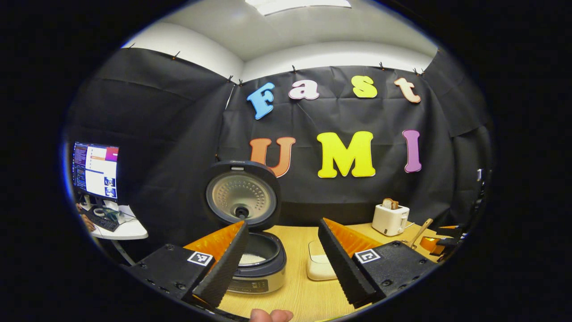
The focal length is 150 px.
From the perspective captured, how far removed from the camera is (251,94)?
101.0 cm

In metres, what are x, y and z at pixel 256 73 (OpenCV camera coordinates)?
(-0.344, -1.228, 1.378)

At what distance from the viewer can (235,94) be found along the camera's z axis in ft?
3.464

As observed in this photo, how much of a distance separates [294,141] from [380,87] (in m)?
0.736

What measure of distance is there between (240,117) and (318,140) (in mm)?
626

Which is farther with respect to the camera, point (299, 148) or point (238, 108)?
point (238, 108)

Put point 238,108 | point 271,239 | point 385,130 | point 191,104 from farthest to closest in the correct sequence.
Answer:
point 238,108, point 191,104, point 385,130, point 271,239

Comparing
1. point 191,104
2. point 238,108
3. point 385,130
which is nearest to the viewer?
point 385,130

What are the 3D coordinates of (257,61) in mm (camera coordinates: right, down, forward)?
(-374, -1564, 1437)

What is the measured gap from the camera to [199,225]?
756 mm

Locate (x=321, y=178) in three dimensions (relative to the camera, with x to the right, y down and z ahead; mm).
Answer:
(201, 100, 750)

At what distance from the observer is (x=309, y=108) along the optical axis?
0.828 m

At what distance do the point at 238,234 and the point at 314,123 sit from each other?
80.3cm

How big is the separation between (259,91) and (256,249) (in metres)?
1.128

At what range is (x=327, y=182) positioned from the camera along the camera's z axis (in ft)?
2.416

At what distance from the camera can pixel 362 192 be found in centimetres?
66.3

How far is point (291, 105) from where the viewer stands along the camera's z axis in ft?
2.911

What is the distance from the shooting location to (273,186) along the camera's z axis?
0.333 metres

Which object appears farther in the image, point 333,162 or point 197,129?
point 197,129

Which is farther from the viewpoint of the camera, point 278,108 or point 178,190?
point 278,108

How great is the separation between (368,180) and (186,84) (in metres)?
1.379

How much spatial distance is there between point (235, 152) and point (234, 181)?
0.646m

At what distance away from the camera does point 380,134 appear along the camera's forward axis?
2.117 ft
